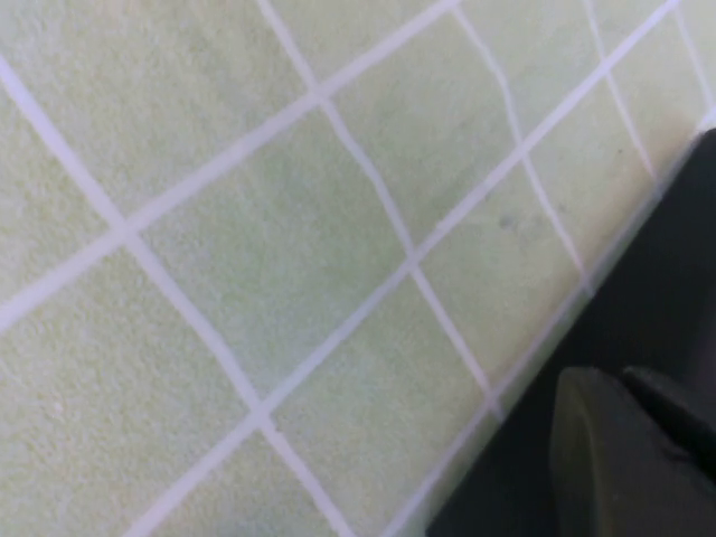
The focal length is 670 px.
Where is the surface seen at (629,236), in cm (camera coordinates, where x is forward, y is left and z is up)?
(19.5, -7.9, 1.2)

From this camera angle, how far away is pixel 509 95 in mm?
166

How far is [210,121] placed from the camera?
0.118 metres

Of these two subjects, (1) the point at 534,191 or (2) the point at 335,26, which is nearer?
(2) the point at 335,26

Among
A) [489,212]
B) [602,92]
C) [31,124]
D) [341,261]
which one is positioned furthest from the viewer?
[602,92]

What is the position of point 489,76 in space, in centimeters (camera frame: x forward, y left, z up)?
(16.2, -3.2, 4.8)

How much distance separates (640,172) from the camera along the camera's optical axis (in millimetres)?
201

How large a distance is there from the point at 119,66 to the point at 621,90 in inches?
5.74

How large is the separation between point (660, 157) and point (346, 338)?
0.129 m

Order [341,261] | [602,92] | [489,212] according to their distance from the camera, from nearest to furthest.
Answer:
[341,261]
[489,212]
[602,92]

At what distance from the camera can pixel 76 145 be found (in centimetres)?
10.5

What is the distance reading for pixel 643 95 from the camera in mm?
204

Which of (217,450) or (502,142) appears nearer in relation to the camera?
(217,450)

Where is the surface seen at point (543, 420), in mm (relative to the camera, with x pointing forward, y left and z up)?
(155, -43, -32)

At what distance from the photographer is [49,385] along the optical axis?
0.331 ft

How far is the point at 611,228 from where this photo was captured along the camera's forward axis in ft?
0.624

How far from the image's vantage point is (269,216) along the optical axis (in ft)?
0.405

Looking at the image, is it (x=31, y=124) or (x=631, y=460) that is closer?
(x=631, y=460)

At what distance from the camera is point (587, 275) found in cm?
18.3

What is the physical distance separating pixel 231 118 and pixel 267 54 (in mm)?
15

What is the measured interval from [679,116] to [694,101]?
0.037 feet

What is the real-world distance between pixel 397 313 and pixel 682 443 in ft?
0.239

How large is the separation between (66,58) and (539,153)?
11.4 cm
